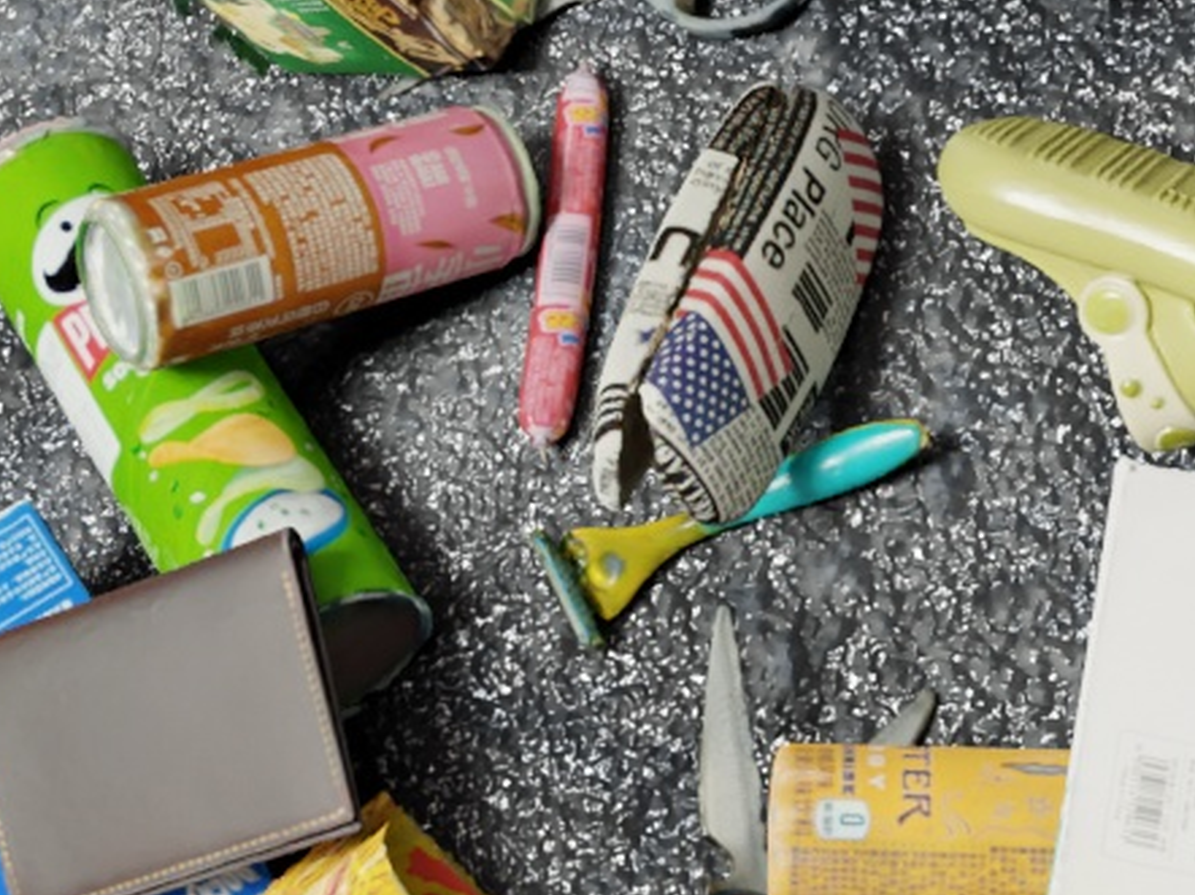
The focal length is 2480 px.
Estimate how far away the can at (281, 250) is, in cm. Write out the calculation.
Edge pixels: (83, 294), (534, 175)
Real size: about 15.5 cm
Size in pixels = sqrt((534 - 83)^2 + (294 - 175)^2) = 466 px
Depth = focal length * real size / size in pixels = 2480 * 15.5 / 466 = 82.5 cm
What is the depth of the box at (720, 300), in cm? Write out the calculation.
Edge pixels: (801, 86), (611, 509)
Real size: about 14.7 cm
Size in pixels = sqrt((801 - 611)^2 + (509 - 86)^2) = 464 px
Depth = focal length * real size / size in pixels = 2480 * 14.7 / 464 = 78.6 cm
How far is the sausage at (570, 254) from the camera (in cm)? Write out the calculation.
Edge pixels: (590, 66), (544, 446)
Real size: about 13.3 cm
Size in pixels = sqrt((590 - 544)^2 + (446 - 66)^2) = 383 px
Depth = focal length * real size / size in pixels = 2480 * 13.3 / 383 = 86.1 cm
